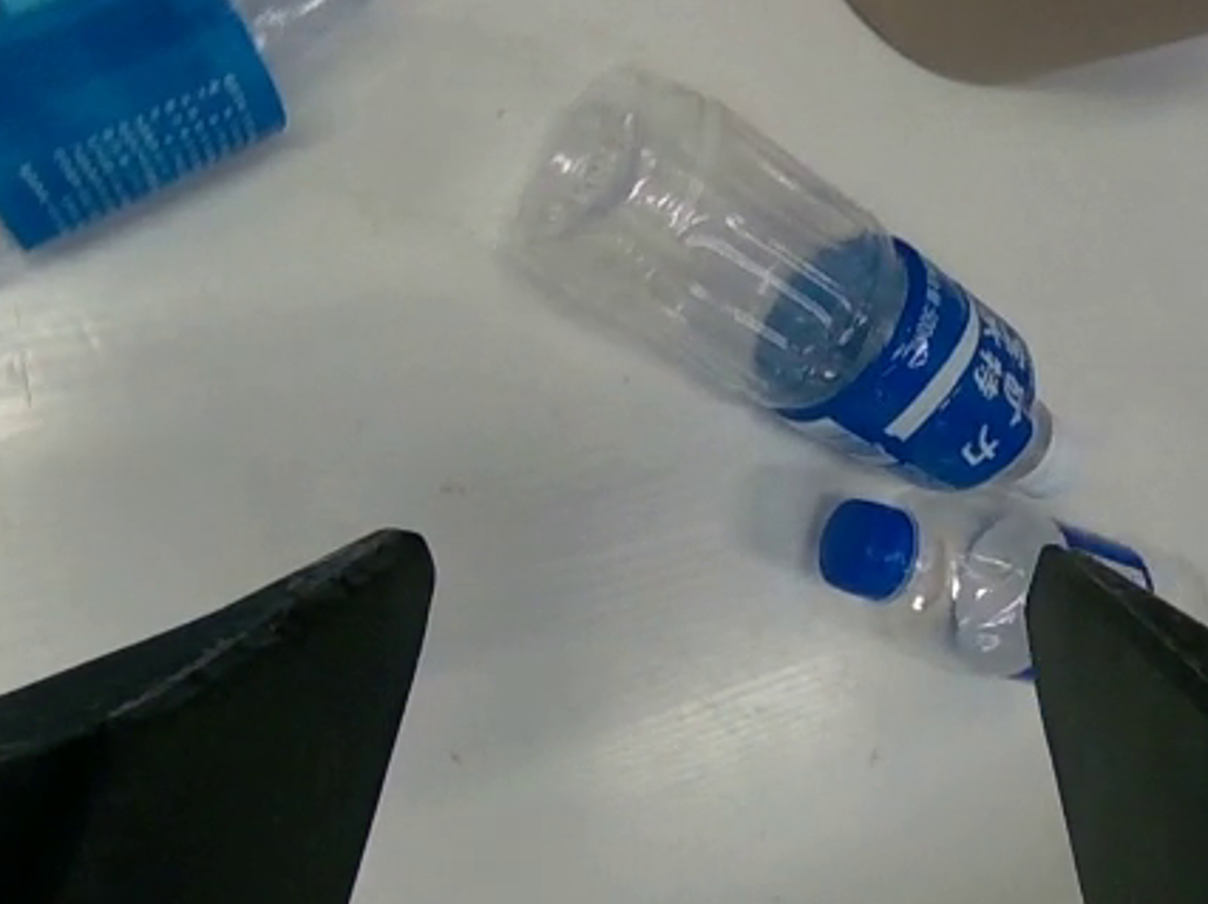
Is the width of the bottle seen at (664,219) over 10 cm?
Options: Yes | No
No
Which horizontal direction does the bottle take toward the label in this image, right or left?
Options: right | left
left
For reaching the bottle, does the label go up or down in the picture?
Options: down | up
down
